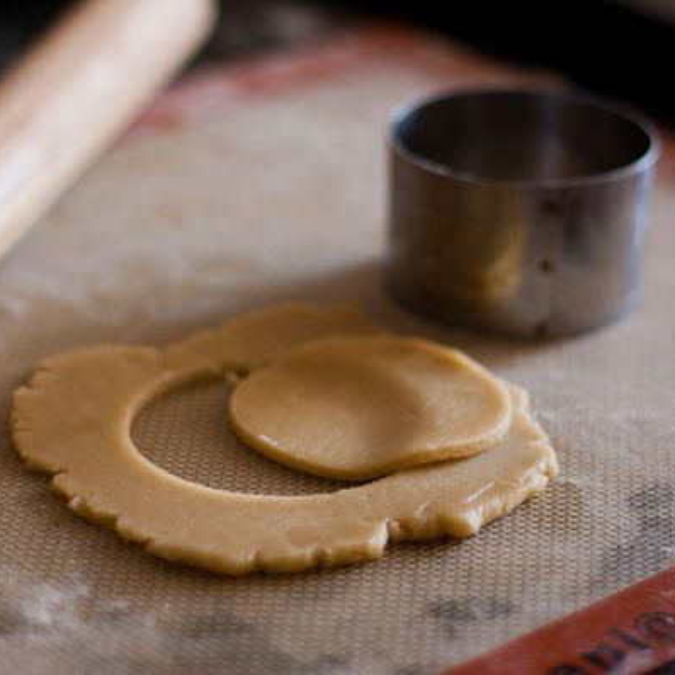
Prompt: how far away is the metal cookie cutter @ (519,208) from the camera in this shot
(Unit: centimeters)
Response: about 61.9 centimeters

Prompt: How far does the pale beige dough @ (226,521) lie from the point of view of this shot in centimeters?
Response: about 53.9 centimeters

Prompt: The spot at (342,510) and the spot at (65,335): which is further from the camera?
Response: the spot at (65,335)

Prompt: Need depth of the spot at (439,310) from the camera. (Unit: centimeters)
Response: about 65.4 centimeters

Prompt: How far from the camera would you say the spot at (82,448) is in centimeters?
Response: about 57.0 centimeters

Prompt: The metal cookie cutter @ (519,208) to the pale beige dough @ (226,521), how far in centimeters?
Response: about 14.0 centimeters

